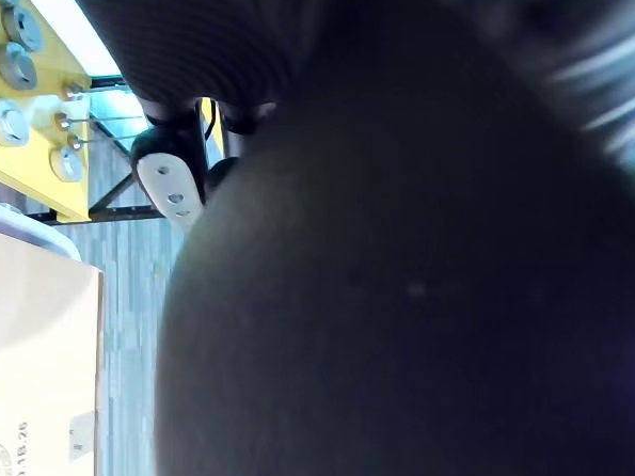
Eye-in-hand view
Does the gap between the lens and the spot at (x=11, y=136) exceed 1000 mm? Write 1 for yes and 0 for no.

0

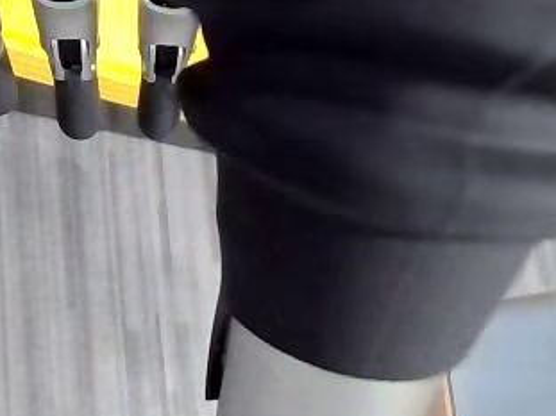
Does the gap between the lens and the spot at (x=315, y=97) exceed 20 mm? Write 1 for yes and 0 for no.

1

